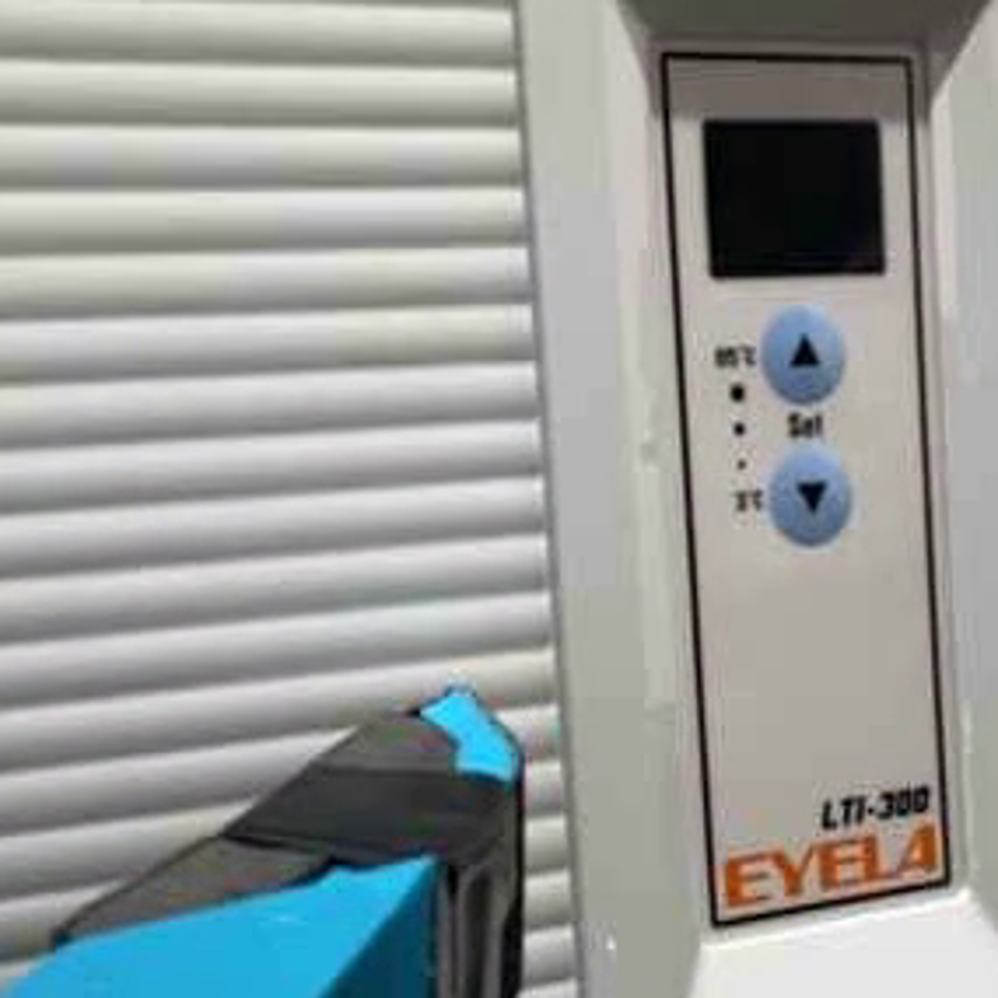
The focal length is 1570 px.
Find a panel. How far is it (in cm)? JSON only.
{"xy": [807, 621], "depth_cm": 22.5}
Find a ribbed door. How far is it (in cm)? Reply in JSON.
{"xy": [40, 341], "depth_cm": 18.7}
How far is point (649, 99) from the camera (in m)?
0.213
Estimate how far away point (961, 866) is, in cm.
23.5
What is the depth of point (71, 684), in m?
0.191
